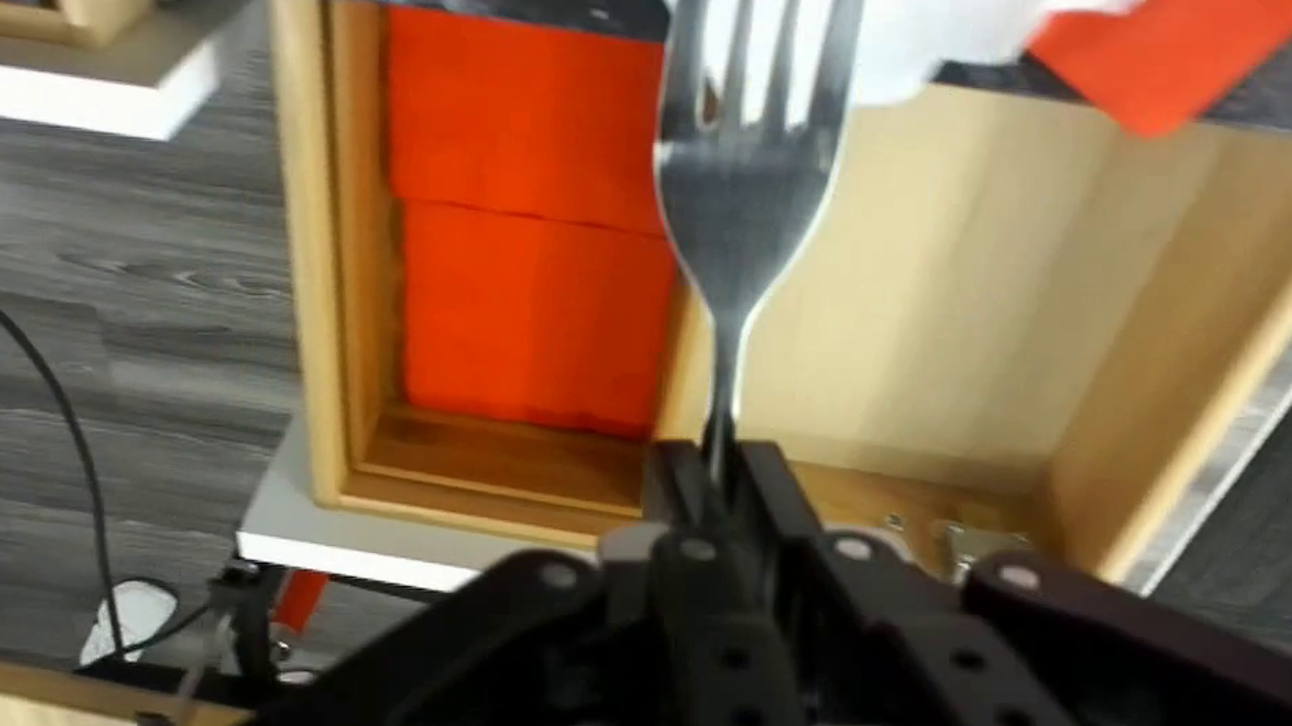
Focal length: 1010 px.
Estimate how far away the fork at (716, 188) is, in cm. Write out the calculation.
Physical span ≈ 2.6 cm
Edge pixels: (656, 179), (824, 205)
Span in pixels = √((824 - 656)² + (205 - 179)²) = 170 px
Distance from the camera = focal length × physical span / span in pixels = 1010 × 2.6 / 170 = 15.4 cm
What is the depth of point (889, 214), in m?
0.449
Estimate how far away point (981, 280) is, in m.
0.464
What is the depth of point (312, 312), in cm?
42.5
